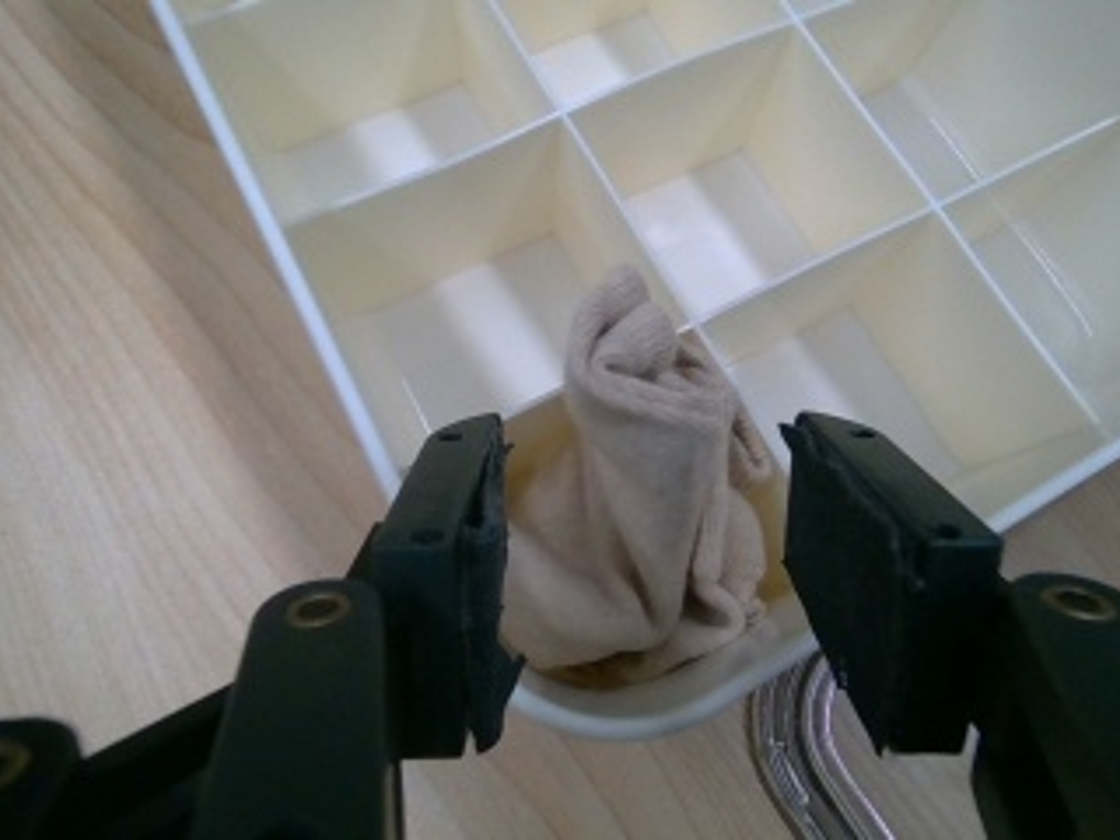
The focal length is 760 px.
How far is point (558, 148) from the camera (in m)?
0.177
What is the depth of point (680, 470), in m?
0.125
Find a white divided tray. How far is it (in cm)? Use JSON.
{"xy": [964, 204], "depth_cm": 17.5}
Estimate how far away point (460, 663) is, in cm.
7.1
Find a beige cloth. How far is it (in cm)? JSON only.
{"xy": [638, 544], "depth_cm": 13.2}
